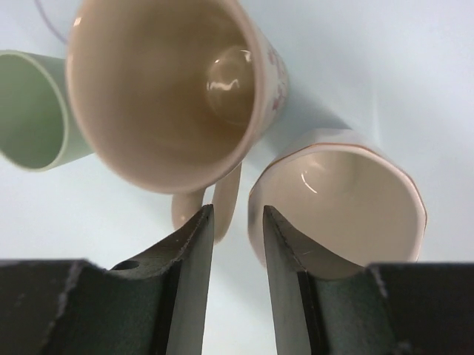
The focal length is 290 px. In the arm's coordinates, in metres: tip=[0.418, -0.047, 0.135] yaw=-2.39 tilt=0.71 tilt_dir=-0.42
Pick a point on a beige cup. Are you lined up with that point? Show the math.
Beige cup: pixel (163, 81)
Going straight down, the gripper lands at: (243, 207)
Offset right in the image ~ -0.060 m
Offset up in the image ~ 0.069 m
Image right, in the arm's axes = (cos(yaw), sin(yaw)) = (cos(-2.39), sin(-2.39)) = (-0.731, -0.683)
Image up, in the arm's axes = (-sin(yaw), cos(yaw)) = (0.683, -0.731)
Move = offset right * image right + offset up * image up = -0.060 * (-0.731, -0.683) + 0.069 * (0.683, -0.731) = (0.091, -0.009) m
Goal = tip + move = (0.418, -0.047) + (0.091, -0.009) = (0.509, -0.056) m
Length of the move = sqrt(0.091**2 + (-0.009)**2) = 0.091 m
Lined up (within 0.02 m)? 0.091 >= 0.02, so no
